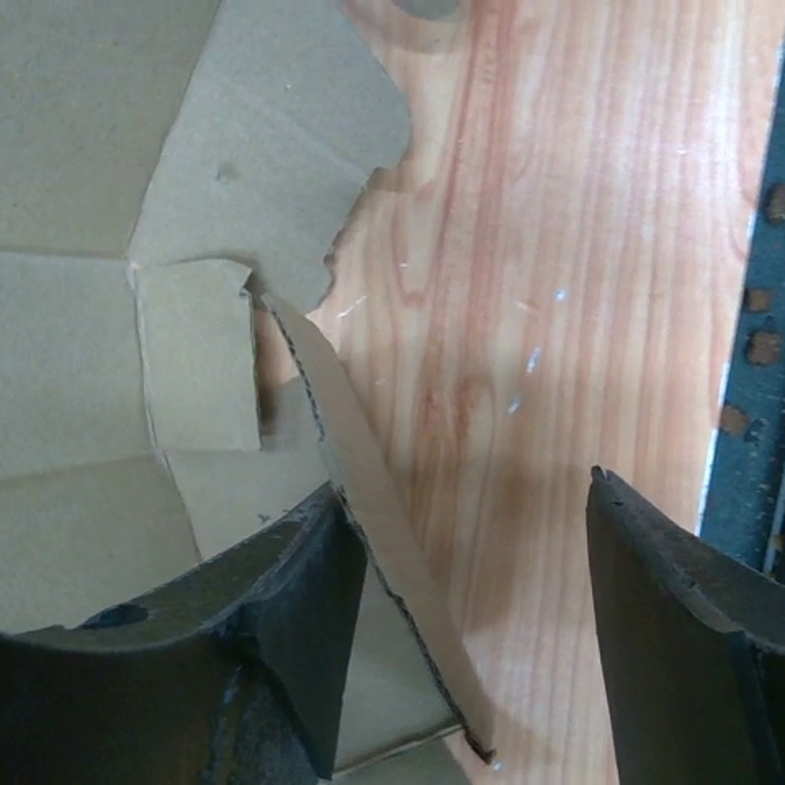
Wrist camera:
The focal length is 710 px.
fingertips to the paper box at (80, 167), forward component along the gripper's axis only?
That'd be 5.6 cm.
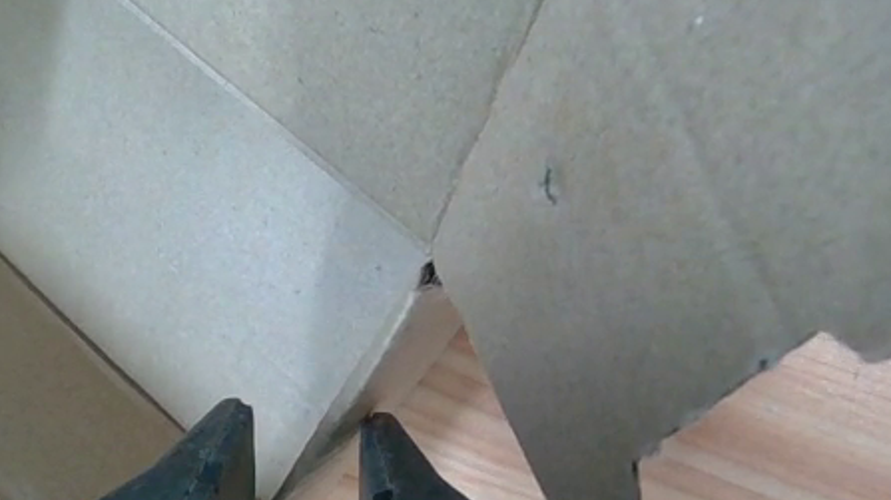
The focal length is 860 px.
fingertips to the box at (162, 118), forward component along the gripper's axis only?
That'd be 7.7 cm.
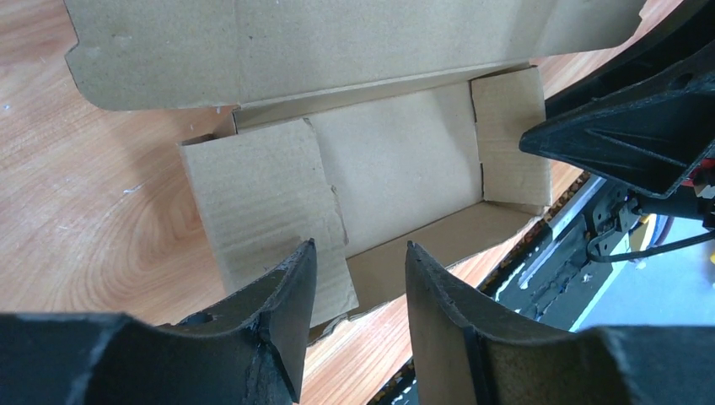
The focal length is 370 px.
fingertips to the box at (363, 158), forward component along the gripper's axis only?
That'd be 7.9 cm.
